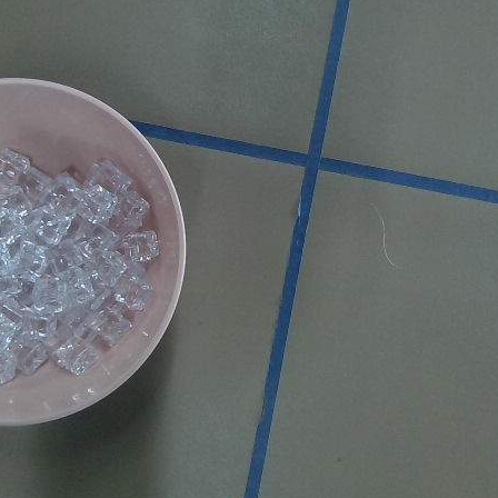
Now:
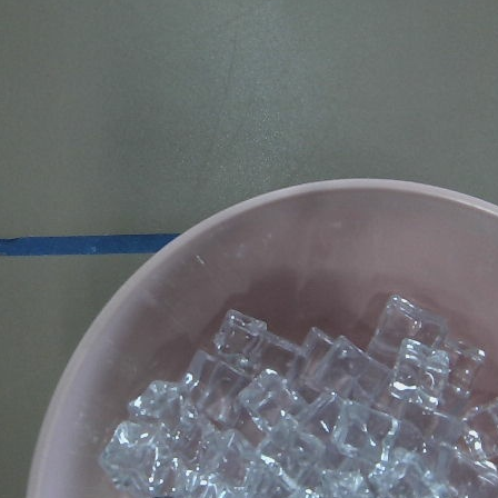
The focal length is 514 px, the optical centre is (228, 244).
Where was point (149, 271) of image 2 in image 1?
out of view
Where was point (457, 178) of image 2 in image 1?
[197, 98]
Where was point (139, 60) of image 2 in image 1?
out of view
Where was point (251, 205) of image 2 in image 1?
out of view
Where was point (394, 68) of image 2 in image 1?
[180, 9]
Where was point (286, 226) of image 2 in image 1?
[19, 100]
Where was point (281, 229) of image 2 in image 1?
[16, 101]
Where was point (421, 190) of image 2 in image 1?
[83, 95]
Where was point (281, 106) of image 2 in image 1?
[94, 20]
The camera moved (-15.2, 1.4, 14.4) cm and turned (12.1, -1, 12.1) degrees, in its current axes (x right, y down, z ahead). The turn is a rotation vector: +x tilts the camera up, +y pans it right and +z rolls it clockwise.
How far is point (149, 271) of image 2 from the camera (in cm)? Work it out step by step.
In image 1: out of view, so can't triangulate
Depth ~ 16.5 cm
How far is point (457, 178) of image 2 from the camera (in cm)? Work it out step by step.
In image 1: (197, 98)
Lens distortion: small
Corrected for the turn = (197, 98) rotated by (-12.1, 1, -12.1) degrees = (189, 218)
Disparity in x = 189 - 457 = -268 px
Pixels from centre = 189 - 228 = -39 px
Depth = (focal length * move right - pixels from centre * move ahead) / disparity = (514 * (-15.2) - (-39) * 14.4) / (-268) = (-7812.8 - (-561.6)) / (-268) = -7251.2 / (-268) = 27.1 cm
